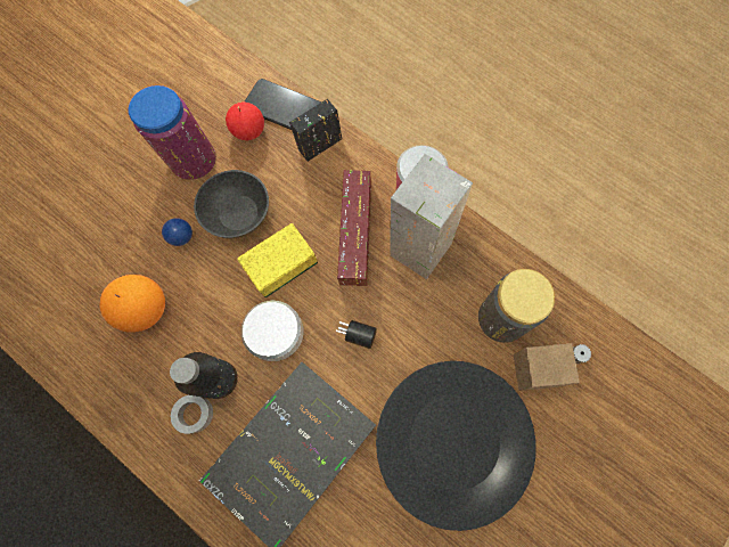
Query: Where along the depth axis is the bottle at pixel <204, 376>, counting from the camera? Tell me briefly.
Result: It's about 62.2 cm away.
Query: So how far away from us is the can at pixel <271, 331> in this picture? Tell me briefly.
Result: Close to 70.6 cm.
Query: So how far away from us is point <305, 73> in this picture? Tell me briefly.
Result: Point <305, 73> sits about 186.1 cm away.
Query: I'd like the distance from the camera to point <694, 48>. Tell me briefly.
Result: Depth: 182.2 cm.
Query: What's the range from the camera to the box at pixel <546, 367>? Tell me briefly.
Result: 63.3 cm.
